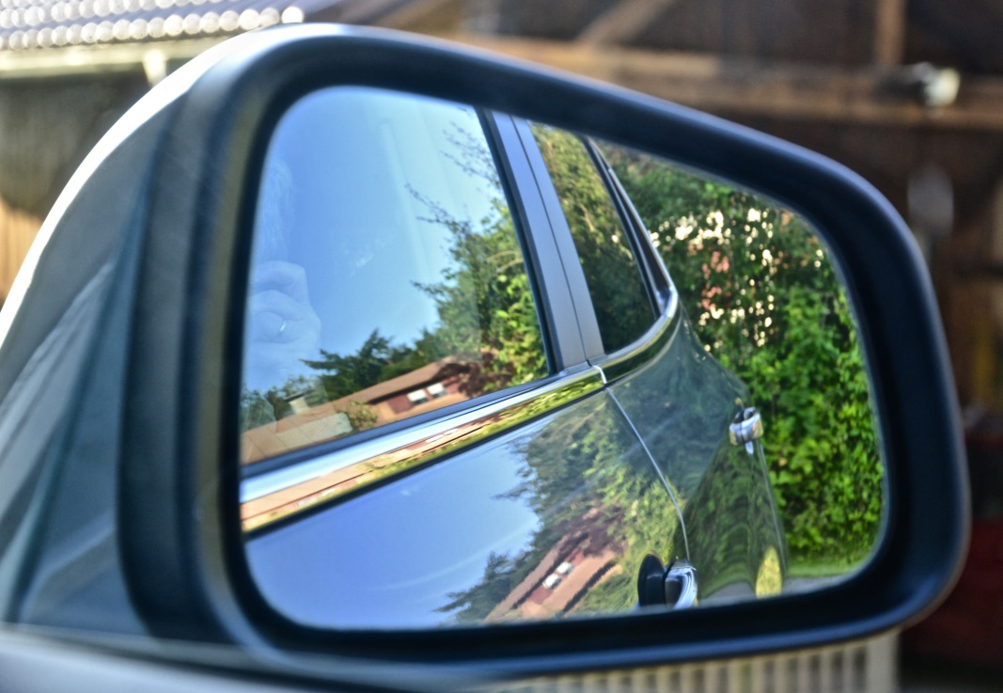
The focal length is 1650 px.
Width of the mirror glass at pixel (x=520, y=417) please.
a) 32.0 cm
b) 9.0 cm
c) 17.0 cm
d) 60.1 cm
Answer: c
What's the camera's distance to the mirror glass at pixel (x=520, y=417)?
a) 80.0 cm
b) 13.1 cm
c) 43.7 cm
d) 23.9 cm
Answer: c
